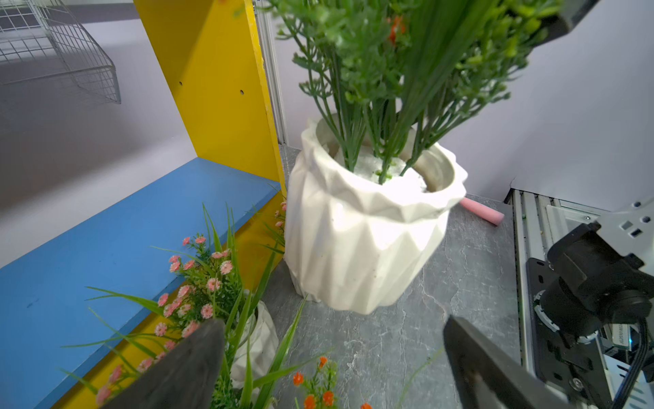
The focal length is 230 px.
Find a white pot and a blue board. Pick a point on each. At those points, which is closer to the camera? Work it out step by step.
White pot: at (364, 235), depth ≈ 9.9 cm
Blue board: at (103, 254), depth ≈ 27.5 cm
Comparison: 9.9 < 27.5
Closer: white pot
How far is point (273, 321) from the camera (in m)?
0.352
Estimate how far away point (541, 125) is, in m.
0.480
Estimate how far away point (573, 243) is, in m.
0.267
